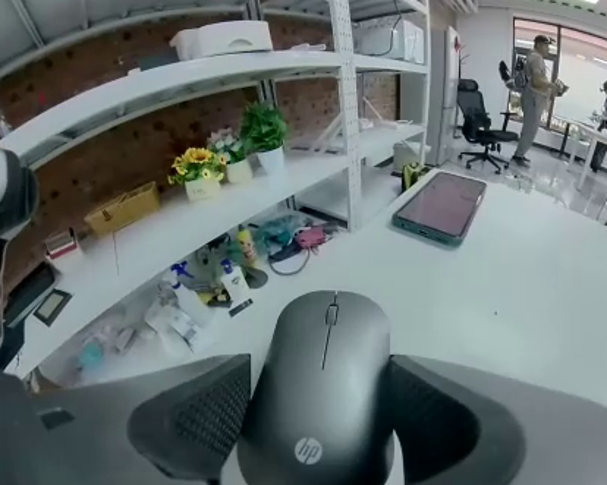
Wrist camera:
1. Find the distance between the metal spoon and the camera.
not in frame
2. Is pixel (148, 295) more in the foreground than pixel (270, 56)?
no
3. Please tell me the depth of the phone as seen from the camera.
9.0 inches
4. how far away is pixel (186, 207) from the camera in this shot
31.6 inches
